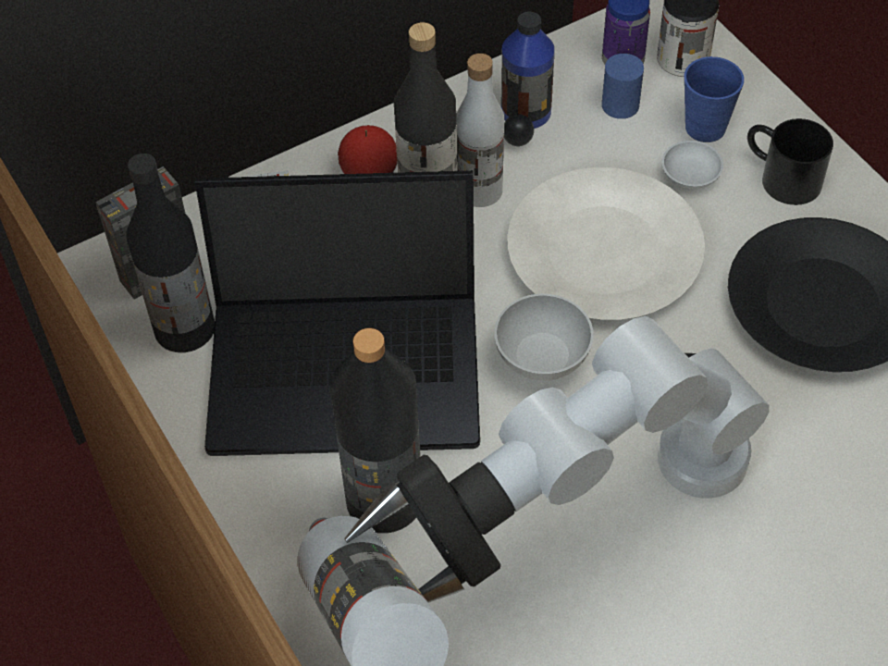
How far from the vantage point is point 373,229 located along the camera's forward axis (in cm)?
184.0

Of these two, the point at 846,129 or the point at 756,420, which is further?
the point at 846,129

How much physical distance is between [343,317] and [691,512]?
48.6 cm

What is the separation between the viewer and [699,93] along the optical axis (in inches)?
79.00

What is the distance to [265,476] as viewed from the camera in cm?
179.0

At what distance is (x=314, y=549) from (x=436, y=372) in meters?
0.392

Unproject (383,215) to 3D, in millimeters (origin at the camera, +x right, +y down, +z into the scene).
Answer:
(-71, -139, 1824)

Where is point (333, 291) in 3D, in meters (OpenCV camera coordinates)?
(-0.136, -0.051, 1.908)

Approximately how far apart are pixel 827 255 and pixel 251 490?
0.780 metres

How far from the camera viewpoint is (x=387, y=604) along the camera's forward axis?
135.2cm

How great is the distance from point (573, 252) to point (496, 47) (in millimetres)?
726

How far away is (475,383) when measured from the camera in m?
1.847

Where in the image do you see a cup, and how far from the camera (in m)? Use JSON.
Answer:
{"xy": [710, 96], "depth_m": 2.090}

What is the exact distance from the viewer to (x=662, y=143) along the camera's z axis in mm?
2084

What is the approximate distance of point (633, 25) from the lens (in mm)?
2085

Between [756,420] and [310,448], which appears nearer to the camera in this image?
[756,420]

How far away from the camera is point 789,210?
201.1 cm
